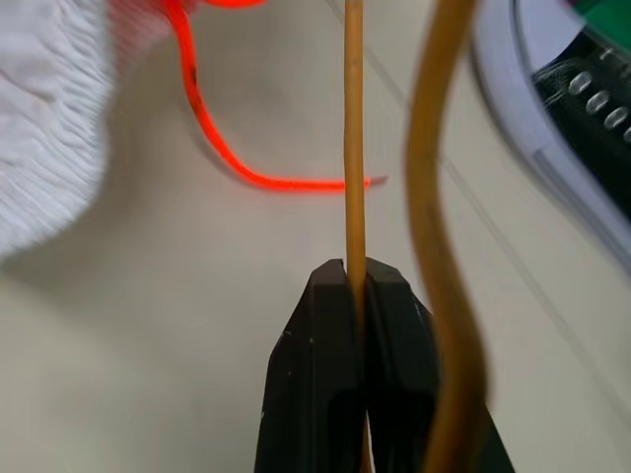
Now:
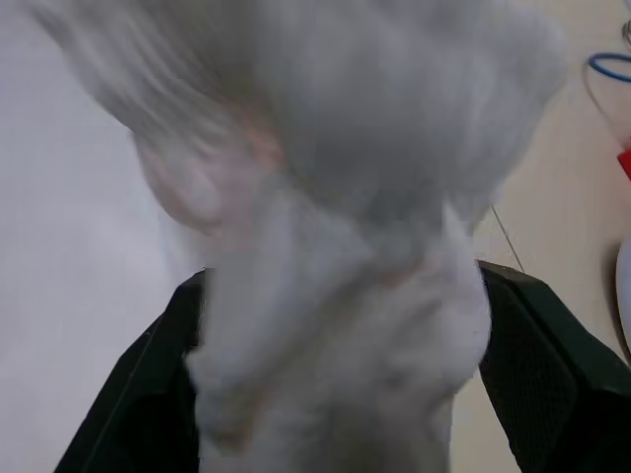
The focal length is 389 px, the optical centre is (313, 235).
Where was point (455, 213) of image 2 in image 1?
moved
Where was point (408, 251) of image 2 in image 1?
moved
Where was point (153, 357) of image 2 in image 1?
on the gripper
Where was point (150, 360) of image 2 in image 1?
on the gripper
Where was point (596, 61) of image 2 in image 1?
out of view
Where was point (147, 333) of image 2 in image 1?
on the gripper
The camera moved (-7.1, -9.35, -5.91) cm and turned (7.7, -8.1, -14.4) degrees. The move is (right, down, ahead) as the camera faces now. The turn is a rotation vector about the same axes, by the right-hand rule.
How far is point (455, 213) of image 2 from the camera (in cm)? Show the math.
In image 1: it moved, so can't triangulate
Depth ≈ 7.2 cm
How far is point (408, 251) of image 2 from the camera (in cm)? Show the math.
In image 1: it moved, so can't triangulate
Depth ≈ 6.8 cm
